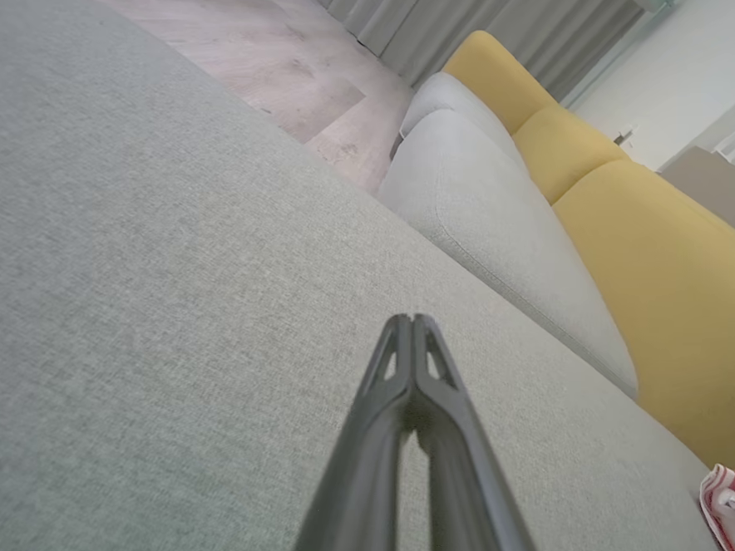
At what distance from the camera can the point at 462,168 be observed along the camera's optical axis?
85.2 centimetres

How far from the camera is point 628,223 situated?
1.120 m

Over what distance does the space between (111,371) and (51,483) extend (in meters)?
0.038

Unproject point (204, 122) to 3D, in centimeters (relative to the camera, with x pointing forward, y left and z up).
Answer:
(30.0, 11.3, 10.7)

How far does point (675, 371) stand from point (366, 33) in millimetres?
3318

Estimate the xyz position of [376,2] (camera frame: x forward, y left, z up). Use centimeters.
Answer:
(312.3, -7.0, 206.1)

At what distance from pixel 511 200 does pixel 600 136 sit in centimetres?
117.7

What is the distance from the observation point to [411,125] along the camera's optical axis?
174.5 centimetres

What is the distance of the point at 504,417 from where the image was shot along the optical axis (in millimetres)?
259

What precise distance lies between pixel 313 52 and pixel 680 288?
1981 millimetres

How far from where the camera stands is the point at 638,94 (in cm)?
220.0

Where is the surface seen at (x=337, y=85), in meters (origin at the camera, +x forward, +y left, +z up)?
(2.011, 0.137, 0.914)

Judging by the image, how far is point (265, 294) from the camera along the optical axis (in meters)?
0.211

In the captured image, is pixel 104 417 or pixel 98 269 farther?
pixel 98 269

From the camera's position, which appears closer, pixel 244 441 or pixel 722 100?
pixel 244 441

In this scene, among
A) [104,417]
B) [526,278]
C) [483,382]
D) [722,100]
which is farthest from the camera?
[722,100]

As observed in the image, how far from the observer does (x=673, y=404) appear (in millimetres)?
690

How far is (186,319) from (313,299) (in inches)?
2.77

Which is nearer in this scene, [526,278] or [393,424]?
[393,424]

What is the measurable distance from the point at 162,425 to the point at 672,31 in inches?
130.66

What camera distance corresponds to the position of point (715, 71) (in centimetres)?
171.1

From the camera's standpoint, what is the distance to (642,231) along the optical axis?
3.441ft

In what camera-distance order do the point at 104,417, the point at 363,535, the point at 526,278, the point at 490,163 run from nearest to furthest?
the point at 363,535
the point at 104,417
the point at 526,278
the point at 490,163
